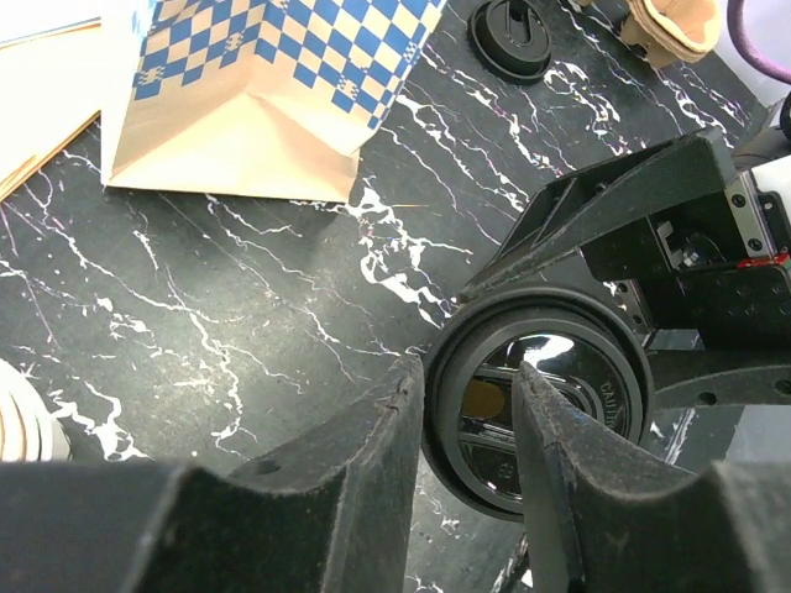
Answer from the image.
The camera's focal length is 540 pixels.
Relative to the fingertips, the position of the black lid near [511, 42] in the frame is higher.
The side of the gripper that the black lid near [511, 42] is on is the right.
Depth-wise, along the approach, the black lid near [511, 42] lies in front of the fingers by 40.8 centimeters.
